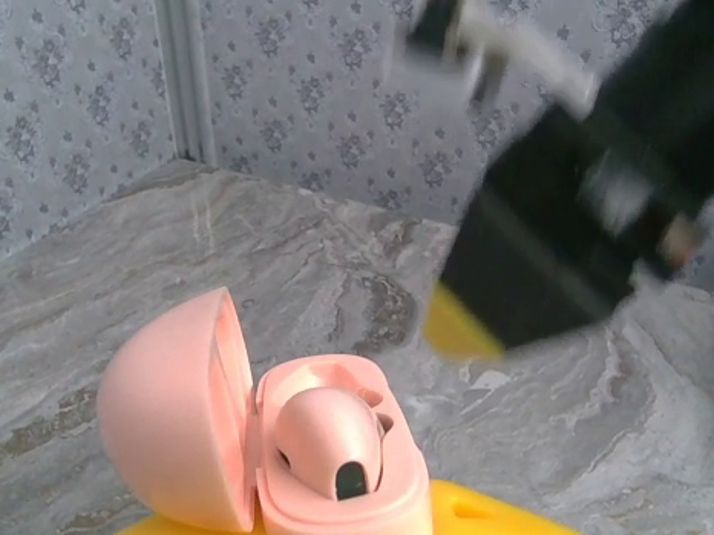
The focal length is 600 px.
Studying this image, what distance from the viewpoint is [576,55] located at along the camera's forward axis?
62.8cm

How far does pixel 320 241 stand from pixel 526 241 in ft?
1.595

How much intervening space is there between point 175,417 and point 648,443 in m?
0.469

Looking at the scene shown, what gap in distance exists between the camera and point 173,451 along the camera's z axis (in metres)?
0.065

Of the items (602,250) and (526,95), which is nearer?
(602,250)

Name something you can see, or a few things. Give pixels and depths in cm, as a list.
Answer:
- pink charging case (339, 534): 6.2 cm

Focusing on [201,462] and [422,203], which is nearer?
[201,462]

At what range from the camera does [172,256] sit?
0.634m

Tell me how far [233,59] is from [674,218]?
2.375 feet

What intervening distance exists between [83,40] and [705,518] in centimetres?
74.5

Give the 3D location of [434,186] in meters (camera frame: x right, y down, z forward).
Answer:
(0.098, -0.102, 0.771)

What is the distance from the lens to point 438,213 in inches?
31.04

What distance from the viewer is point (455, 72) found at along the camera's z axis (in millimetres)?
213

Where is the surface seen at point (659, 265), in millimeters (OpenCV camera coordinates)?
(94, 0, 189)

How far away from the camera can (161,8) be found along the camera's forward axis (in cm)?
76.8

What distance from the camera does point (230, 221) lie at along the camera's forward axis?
2.294 feet

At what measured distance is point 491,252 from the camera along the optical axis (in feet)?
0.650
